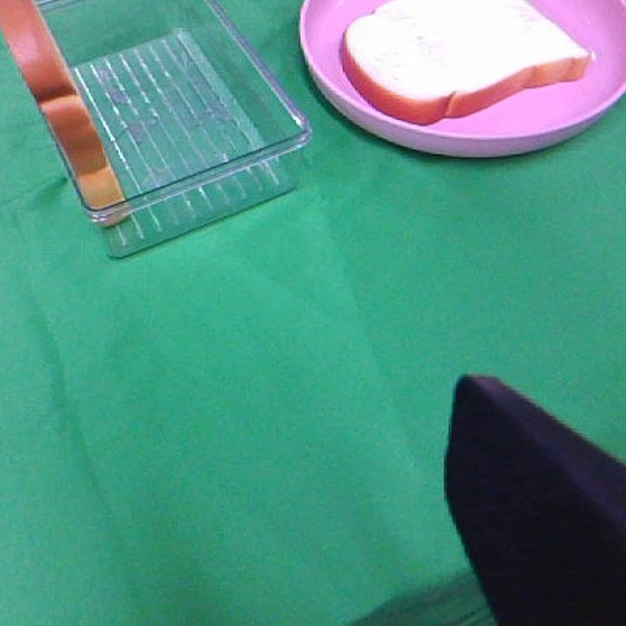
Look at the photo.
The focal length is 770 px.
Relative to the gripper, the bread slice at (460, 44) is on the right.
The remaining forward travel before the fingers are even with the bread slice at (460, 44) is 40 centimetres.
